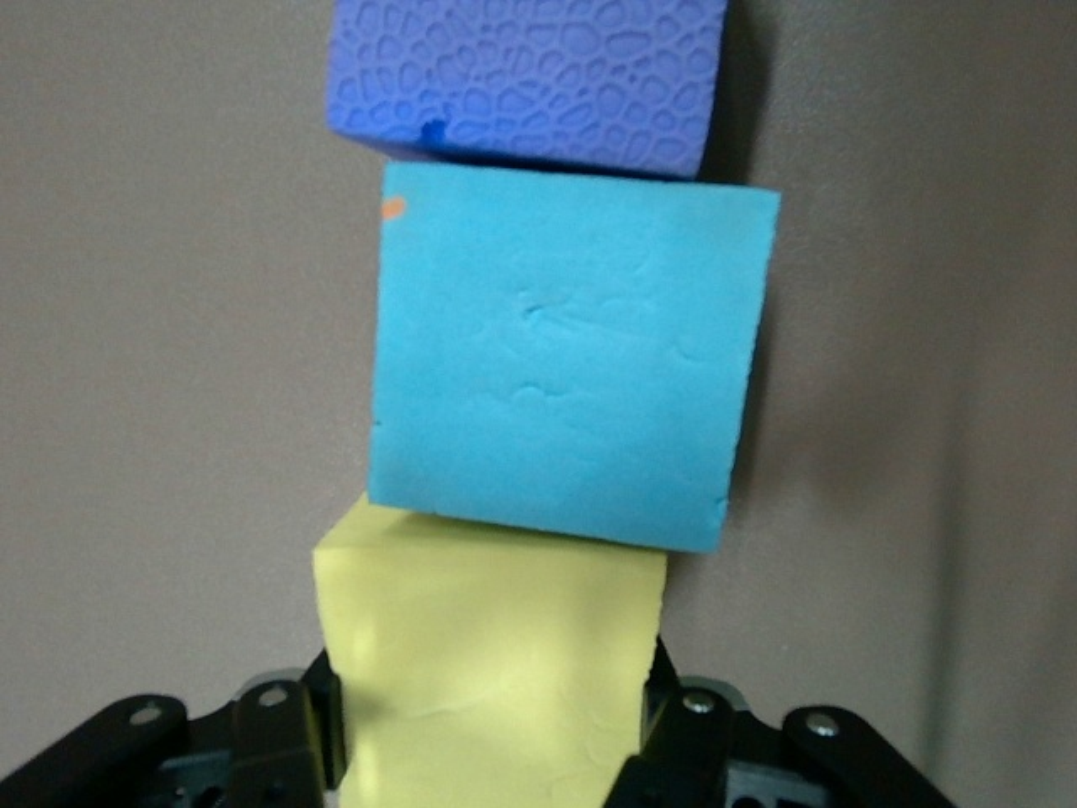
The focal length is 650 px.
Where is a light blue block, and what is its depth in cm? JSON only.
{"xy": [569, 318], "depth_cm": 10.4}
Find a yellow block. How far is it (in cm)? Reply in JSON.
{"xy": [492, 648], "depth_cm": 11.9}
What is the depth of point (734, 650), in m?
0.18
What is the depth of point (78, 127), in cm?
15.7
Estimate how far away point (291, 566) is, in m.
0.18
